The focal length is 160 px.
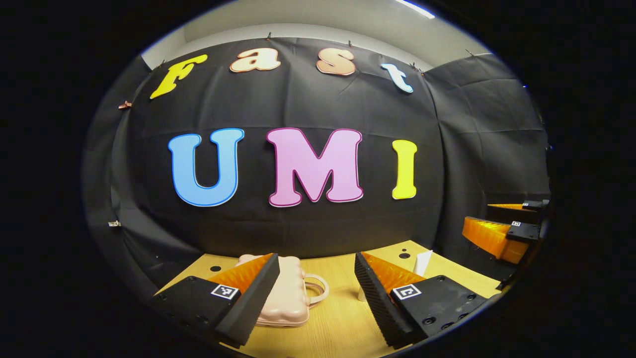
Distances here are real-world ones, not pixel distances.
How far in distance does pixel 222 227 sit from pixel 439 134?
50.09 inches

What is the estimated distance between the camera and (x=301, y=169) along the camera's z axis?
0.564 m

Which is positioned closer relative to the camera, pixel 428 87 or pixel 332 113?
pixel 332 113

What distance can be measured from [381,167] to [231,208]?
62.4cm

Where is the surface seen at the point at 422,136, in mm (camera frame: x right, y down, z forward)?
(545, -281, 708)

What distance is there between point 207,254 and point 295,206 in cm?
58.5

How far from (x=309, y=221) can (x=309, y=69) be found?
0.741 meters

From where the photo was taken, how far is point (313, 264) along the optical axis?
24.56 inches

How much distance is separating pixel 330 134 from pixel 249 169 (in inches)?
12.99

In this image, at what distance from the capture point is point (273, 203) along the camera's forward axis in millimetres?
551

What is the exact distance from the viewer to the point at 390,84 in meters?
0.656

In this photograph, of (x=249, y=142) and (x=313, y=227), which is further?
(x=313, y=227)

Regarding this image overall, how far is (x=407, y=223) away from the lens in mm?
716

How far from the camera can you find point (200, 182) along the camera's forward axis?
0.469 m

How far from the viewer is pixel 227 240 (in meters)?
0.553

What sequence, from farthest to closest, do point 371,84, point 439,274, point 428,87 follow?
point 428,87, point 371,84, point 439,274

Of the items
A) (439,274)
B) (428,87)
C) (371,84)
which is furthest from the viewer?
(428,87)

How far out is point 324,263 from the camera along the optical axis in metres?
0.630

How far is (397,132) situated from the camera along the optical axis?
0.663 metres

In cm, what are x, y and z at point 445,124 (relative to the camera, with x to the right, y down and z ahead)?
(81.0, -43.1, 73.8)

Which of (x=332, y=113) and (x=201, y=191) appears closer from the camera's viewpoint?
(x=201, y=191)

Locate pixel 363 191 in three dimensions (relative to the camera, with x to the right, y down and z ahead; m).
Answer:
(0.170, 0.042, 0.636)

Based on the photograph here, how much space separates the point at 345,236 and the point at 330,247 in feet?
0.274
